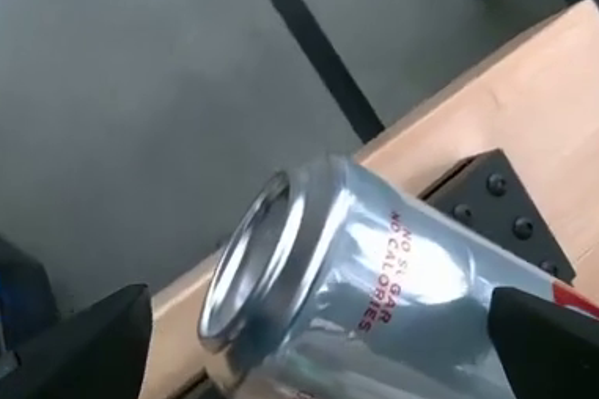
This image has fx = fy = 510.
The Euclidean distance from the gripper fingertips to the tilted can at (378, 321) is eleven millimetres.
